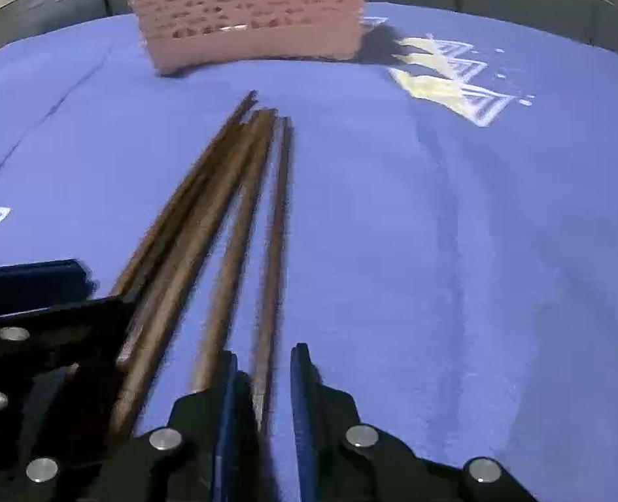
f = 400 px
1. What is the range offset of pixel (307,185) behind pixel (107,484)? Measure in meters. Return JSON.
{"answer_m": 0.120}
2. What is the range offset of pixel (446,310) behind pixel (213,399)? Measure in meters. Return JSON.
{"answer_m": 0.045}
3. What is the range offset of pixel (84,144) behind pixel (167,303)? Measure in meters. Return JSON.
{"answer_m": 0.074}
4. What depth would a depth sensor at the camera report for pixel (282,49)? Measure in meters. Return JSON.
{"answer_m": 0.254}
